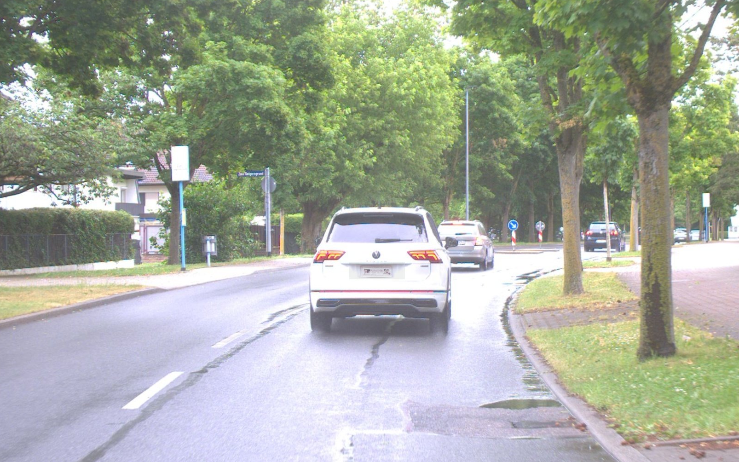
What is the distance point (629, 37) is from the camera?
13350mm

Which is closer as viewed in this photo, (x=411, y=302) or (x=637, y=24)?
(x=637, y=24)

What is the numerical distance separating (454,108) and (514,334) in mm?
56732

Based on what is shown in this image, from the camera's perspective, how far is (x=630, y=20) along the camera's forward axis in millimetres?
13303

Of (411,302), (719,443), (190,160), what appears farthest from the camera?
(190,160)

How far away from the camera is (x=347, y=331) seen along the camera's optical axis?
19.6m

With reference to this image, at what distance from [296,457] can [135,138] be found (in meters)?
35.9

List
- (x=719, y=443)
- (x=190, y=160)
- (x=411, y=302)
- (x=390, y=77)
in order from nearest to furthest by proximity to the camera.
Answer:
1. (x=719, y=443)
2. (x=411, y=302)
3. (x=190, y=160)
4. (x=390, y=77)

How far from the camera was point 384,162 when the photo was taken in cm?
7401

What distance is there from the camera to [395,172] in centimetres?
7780

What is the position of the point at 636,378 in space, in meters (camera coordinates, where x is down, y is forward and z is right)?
(1.31, 14.07, 2.39)

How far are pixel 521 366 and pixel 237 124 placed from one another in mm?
31339

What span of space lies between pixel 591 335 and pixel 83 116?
78.8 feet

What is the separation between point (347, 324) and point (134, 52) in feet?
42.6

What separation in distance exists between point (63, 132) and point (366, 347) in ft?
76.6

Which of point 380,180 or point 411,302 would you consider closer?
point 411,302

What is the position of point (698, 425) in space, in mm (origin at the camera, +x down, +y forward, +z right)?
(1359, 11077, 2312)

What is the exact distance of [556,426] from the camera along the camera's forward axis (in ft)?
39.7

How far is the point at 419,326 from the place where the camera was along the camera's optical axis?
19.5m

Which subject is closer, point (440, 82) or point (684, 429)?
point (684, 429)

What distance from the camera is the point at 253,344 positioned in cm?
1919

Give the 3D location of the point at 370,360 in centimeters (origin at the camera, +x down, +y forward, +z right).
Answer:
(143, 1747, 1)

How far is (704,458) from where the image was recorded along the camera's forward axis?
395 inches
